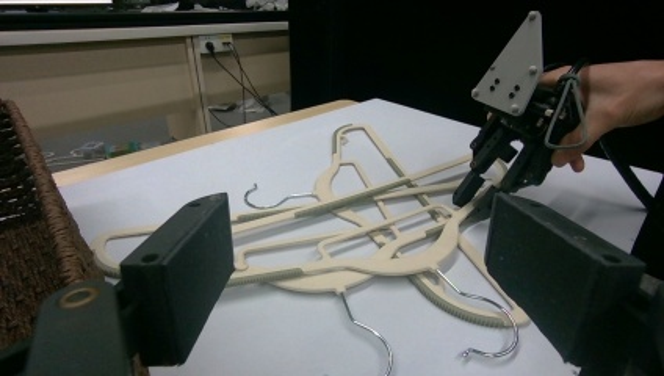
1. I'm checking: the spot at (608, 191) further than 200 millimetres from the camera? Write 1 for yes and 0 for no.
1
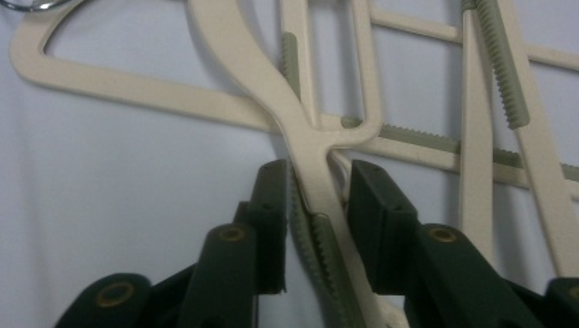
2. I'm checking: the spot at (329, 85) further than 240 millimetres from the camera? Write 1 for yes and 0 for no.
0
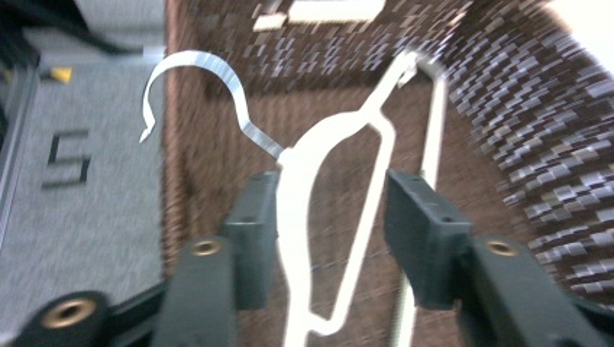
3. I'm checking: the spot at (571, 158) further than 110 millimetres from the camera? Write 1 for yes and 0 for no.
1
